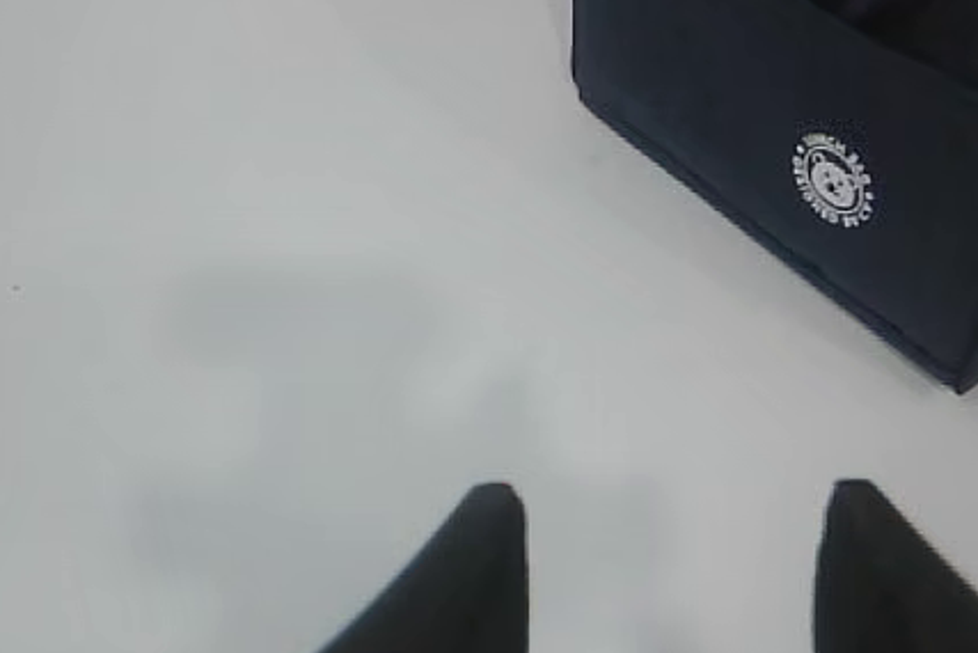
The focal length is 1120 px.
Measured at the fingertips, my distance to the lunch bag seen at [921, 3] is nine inches.
